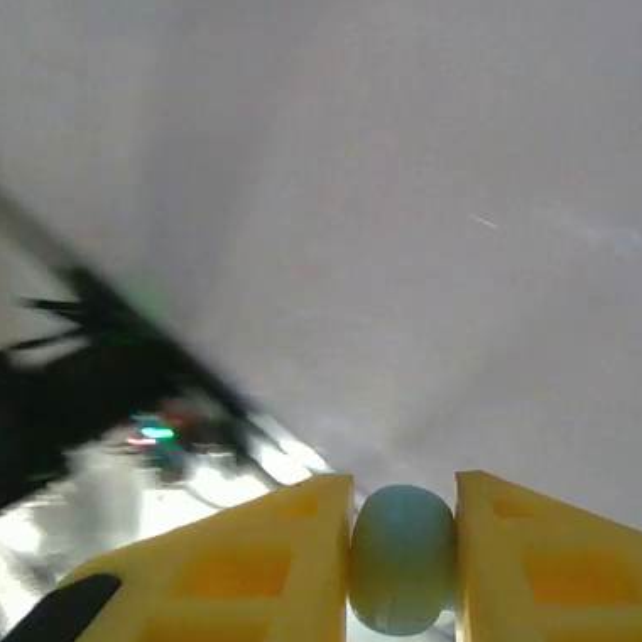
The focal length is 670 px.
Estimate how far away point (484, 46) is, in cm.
19.1
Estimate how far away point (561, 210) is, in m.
0.193
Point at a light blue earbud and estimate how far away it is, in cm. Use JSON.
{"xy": [402, 571], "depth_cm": 8.1}
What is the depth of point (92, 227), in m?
0.448
